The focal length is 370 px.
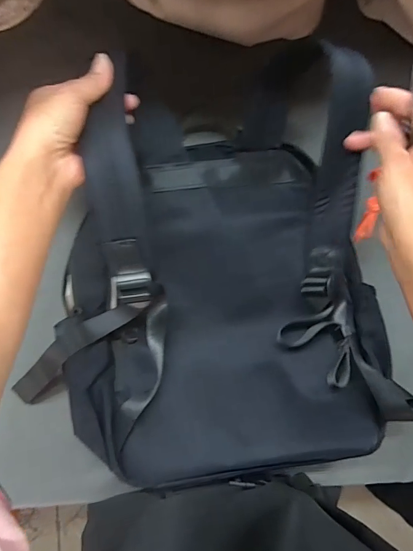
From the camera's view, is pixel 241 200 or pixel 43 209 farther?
pixel 241 200

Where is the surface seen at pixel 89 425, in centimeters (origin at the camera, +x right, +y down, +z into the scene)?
(-12.0, 15.3, 35.9)

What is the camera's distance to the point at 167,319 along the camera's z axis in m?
0.387

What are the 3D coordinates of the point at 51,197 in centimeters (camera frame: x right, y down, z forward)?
(-11.7, -5.7, 27.9)

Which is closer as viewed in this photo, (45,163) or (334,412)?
(45,163)

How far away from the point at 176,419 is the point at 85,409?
91mm

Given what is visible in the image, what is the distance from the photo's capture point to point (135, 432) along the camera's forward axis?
354 mm

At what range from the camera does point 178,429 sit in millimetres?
352

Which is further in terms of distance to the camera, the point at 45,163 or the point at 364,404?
the point at 364,404

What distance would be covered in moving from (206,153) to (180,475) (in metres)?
0.345

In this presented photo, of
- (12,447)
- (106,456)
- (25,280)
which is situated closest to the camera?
(25,280)

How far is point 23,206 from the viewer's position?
257 mm

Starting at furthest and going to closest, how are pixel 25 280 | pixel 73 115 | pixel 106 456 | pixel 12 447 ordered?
1. pixel 12 447
2. pixel 106 456
3. pixel 73 115
4. pixel 25 280

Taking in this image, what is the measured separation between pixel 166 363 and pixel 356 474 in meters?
0.316

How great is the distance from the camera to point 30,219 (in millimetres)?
260

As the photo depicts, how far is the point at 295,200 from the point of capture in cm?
41.9

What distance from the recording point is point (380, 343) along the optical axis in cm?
40.1

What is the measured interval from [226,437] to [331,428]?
10.7 centimetres

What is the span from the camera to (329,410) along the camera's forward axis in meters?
0.372

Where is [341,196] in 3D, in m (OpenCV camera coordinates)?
(0.132, -0.076, 0.382)

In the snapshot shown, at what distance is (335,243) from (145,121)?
0.237 m

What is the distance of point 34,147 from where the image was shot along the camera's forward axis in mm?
270

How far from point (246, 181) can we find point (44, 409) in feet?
1.178
